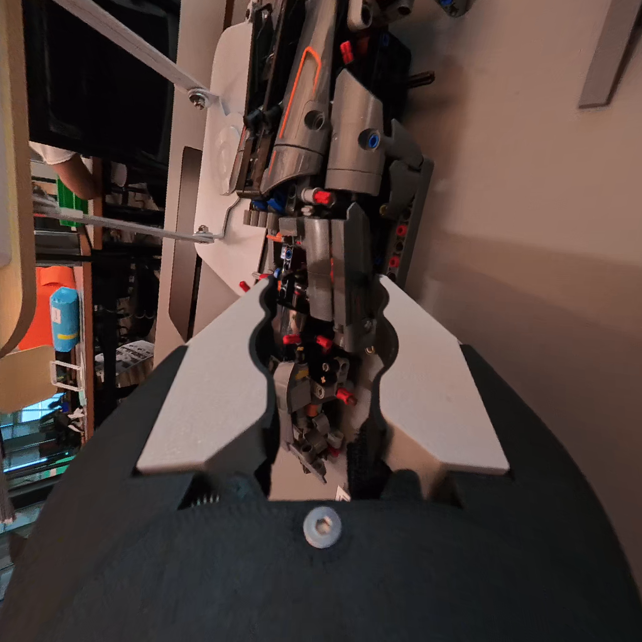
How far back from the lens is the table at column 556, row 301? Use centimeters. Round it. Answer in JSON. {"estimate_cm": 11}
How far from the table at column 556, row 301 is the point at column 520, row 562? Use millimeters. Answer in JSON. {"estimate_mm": 100}
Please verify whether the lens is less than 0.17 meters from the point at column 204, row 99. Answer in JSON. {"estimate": false}
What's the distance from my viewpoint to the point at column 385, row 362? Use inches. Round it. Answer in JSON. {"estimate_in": 4}
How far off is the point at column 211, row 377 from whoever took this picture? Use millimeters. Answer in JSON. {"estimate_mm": 82}
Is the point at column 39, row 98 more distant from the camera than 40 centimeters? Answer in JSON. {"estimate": true}
